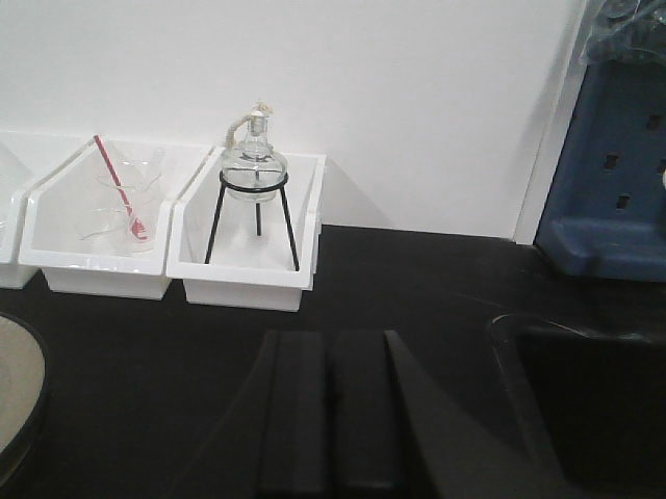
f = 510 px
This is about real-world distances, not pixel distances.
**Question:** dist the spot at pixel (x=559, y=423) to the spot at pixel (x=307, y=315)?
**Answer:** Roughly 27.5 centimeters.

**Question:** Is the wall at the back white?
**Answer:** Yes, the back wall is white.

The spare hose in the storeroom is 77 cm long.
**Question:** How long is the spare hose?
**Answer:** The spare hose is 77 cm long.

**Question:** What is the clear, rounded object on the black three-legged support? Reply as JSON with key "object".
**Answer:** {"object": "glass flask"}

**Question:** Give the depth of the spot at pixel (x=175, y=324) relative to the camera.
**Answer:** It's about 56.1 centimeters away.

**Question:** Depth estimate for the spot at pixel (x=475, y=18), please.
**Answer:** I'd estimate 62.4 centimeters.

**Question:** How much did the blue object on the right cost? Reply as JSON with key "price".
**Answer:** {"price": "can't tell from the photo"}

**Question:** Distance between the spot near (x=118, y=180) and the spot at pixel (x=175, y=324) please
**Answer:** Roughly 23.3 centimeters in a straight line.

